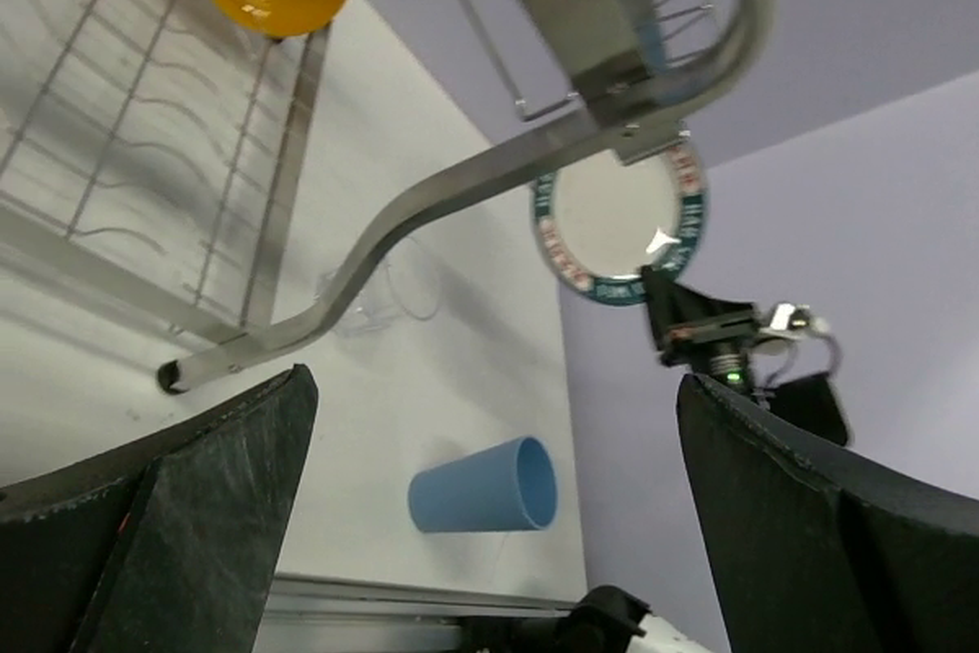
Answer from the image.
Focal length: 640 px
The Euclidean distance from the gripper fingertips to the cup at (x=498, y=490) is 17.5 inches.
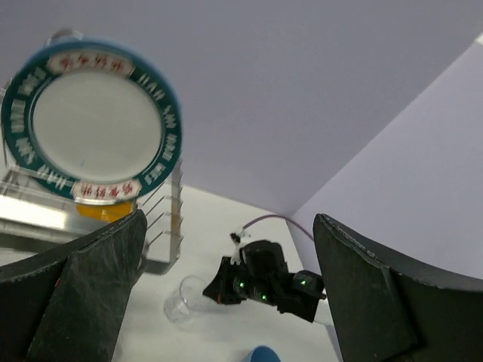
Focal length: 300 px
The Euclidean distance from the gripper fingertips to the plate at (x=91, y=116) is 11.8 inches.
